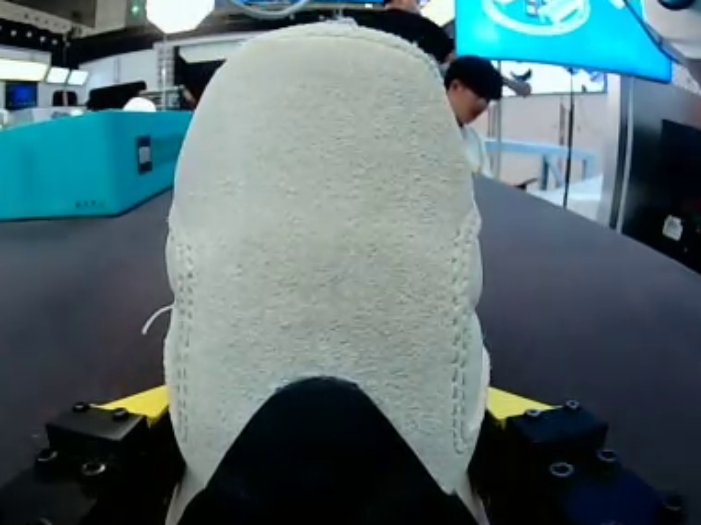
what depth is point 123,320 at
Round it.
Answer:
About 20 cm.
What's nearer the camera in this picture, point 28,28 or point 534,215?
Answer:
Point 534,215.
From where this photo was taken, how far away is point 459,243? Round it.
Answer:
About 7 cm.
